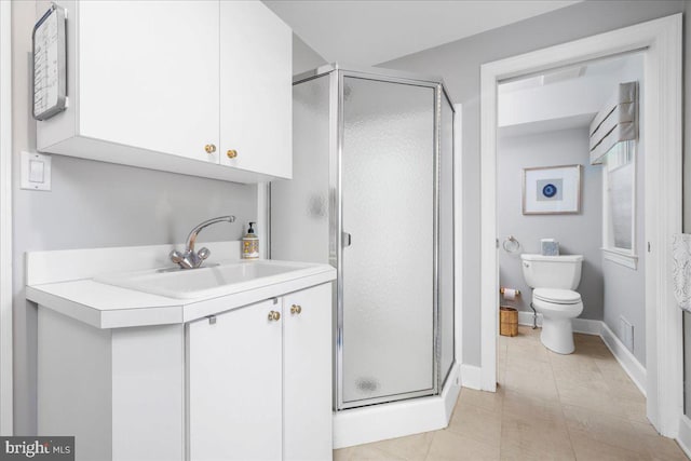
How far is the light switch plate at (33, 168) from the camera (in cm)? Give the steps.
Endpoints: (35, 152), (35, 190)
Real span ≈ 12.0 cm
Span in pixels = 190 − 152 = 38 px
Focal length ≈ 310 px
Distance = focal length × real span / span in pixels = 310 × 12.0 / 38 = 97.9 cm
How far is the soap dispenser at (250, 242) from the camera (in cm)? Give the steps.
Endpoints: (249, 222), (250, 259)
Real span ≈ 19.7 cm
Span in pixels = √((250 − 249)² + (259 − 222)²) = 37 px
Distance = focal length × real span / span in pixels = 310 × 19.7 / 37 = 165.1 cm
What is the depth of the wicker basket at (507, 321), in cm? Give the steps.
Endpoints: (508, 306), (508, 336)
Real span ≈ 30.9 cm
Span in pixels = 336 − 306 = 30 px
Distance = focal length × real span / span in pixels = 310 × 30.9 / 30 = 319.3 cm
